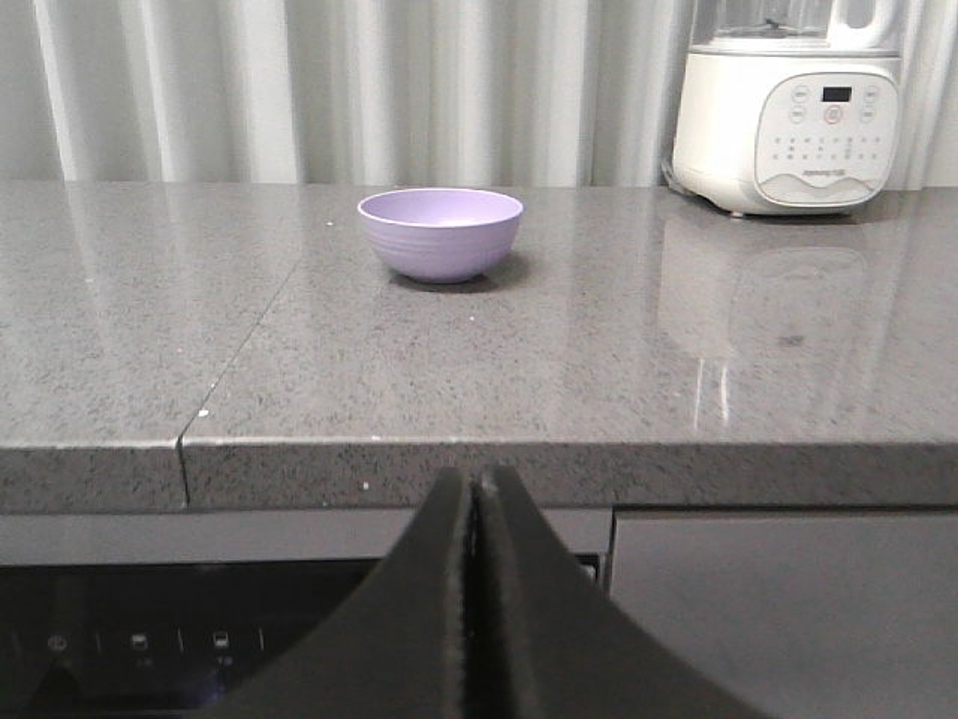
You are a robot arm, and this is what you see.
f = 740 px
[request] how far is the hand from the bowl at the finger tips
In m, please. Format: JSON
[reply] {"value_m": 0.434}
